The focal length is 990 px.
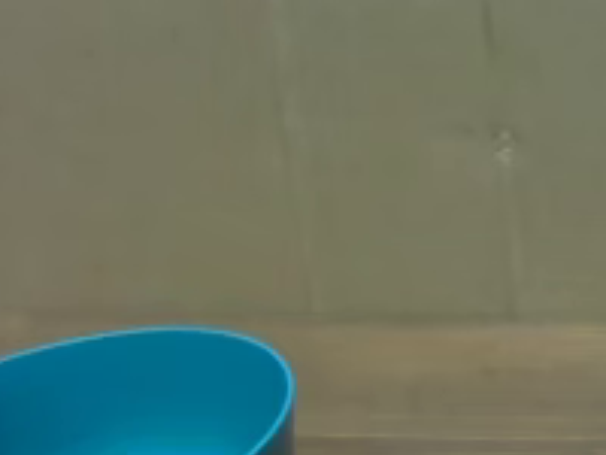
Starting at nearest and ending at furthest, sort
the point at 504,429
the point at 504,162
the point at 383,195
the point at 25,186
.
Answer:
the point at 504,429 < the point at 504,162 < the point at 383,195 < the point at 25,186

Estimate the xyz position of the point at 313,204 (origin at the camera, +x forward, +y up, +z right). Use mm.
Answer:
(681, 15, 10)

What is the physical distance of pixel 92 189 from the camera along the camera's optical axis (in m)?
0.753

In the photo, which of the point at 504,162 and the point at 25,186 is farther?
the point at 25,186

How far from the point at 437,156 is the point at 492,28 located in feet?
0.286

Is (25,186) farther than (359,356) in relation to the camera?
Yes

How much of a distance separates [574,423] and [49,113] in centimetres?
43.2

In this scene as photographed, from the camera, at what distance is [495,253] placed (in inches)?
24.96

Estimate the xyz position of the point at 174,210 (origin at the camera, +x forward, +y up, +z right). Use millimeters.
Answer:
(729, 10, -84)

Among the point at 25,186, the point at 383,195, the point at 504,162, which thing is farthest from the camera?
the point at 25,186

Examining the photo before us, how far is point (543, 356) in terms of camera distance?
0.582 m

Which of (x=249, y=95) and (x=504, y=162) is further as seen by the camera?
(x=249, y=95)

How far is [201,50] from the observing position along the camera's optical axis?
0.681 m

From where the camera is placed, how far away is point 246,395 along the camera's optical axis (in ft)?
1.329

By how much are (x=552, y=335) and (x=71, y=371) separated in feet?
0.987

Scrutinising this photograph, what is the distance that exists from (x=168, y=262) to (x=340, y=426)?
0.245m

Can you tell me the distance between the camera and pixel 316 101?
65.6cm

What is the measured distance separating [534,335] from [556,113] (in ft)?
0.458

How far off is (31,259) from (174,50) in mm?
210

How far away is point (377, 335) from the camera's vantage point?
659 mm

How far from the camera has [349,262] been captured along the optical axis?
0.683 meters

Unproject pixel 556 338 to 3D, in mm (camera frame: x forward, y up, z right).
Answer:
(603, -68, 158)

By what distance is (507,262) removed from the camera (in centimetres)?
63.2
